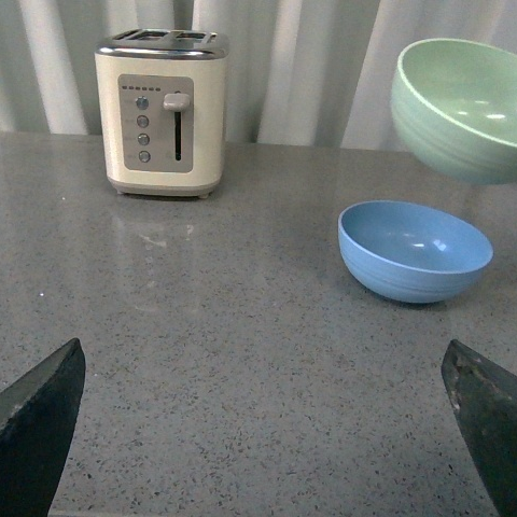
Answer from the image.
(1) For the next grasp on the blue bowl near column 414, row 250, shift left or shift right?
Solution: right
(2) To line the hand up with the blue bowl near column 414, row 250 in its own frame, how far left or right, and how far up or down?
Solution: 19.2 cm right / 13.8 cm down
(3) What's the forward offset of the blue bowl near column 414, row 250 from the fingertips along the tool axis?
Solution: approx. 31.0 cm
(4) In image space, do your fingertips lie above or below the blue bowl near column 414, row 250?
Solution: below
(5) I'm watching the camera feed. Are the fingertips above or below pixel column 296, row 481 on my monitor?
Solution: above
